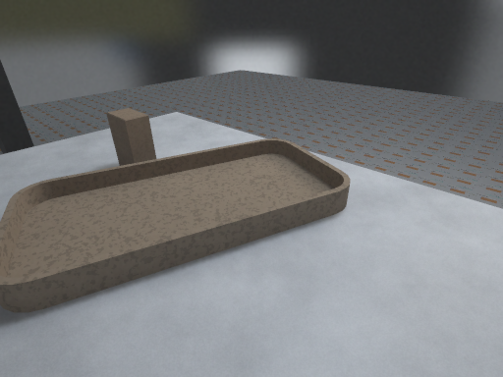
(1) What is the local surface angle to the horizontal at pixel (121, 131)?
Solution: Around 90°.
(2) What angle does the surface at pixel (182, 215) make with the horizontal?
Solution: Around 0°.
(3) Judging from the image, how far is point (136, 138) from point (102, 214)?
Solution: Around 9 cm.
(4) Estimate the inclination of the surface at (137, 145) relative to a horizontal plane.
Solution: Around 90°.
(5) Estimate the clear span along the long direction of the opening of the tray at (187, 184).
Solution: Around 25 cm.
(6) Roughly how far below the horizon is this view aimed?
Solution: Around 29°.
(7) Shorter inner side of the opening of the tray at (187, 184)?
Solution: Around 12 cm.
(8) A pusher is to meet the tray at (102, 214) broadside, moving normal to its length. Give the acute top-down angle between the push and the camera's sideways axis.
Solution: Around 65°.
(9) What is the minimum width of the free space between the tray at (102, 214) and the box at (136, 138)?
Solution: Around 1 cm.
